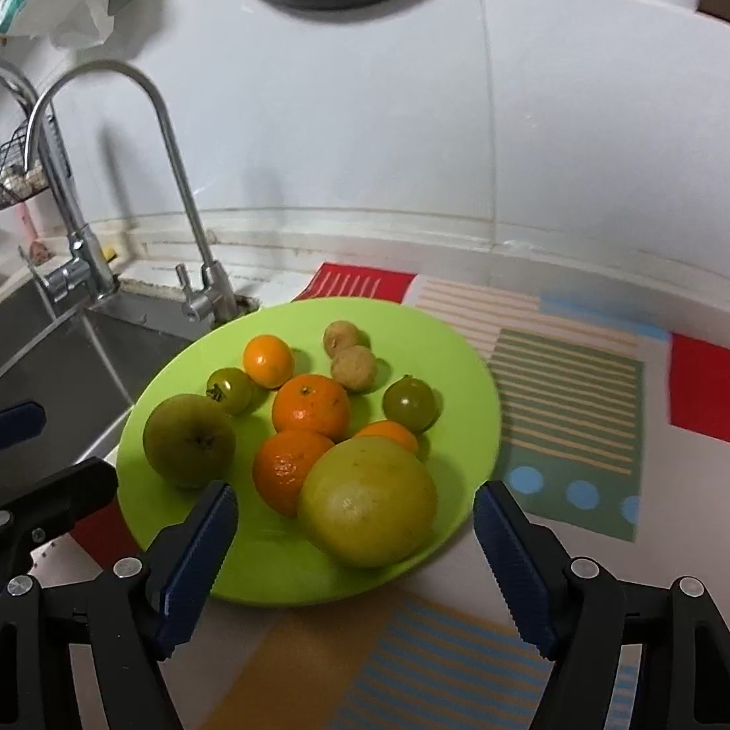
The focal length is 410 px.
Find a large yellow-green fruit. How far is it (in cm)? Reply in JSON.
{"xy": [369, 499], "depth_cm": 13.0}
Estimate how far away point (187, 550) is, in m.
0.079
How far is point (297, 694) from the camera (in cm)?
12.3
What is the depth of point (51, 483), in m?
0.096
